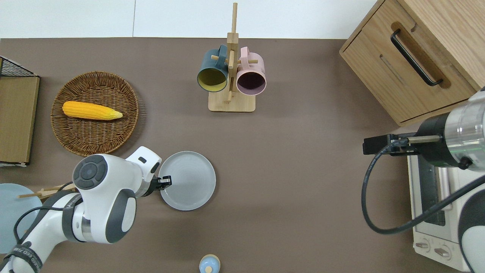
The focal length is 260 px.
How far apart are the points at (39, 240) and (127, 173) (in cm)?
18.8
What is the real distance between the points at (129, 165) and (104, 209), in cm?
10.6
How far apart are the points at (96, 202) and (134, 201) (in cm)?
8.2
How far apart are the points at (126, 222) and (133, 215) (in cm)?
2.7
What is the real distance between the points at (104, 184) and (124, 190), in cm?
5.3
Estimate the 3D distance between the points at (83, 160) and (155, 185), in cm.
22.7
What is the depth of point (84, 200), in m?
0.496
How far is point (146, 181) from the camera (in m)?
0.638
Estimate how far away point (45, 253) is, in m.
0.495
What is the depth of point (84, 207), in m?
0.500
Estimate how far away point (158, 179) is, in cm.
72.8
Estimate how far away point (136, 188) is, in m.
0.607
